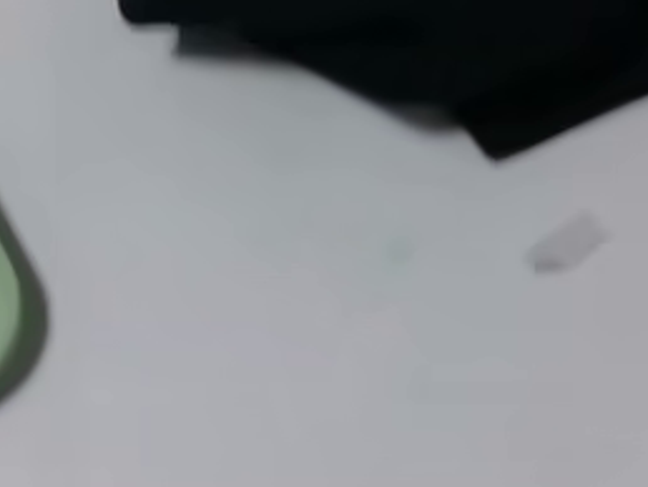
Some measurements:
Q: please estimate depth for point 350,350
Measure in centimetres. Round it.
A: Roughly 48 cm.
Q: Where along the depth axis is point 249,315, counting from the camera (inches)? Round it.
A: 19 in or so.
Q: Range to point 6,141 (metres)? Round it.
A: Close to 0.51 m.
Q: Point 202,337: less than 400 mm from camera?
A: No
